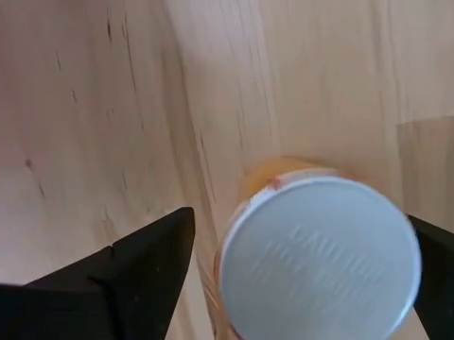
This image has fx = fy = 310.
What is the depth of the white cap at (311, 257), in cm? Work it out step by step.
True span: about 4.4 cm
Opposite edges: (221, 257), (419, 257)
Span in the image = 419 - 221 = 198 px
Distance from the camera = focal length * true span / span in the image = 310 * 4.4 / 198 = 6.9 cm
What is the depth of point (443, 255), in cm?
7.8
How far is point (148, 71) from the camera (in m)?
0.122
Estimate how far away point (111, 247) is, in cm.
7.3
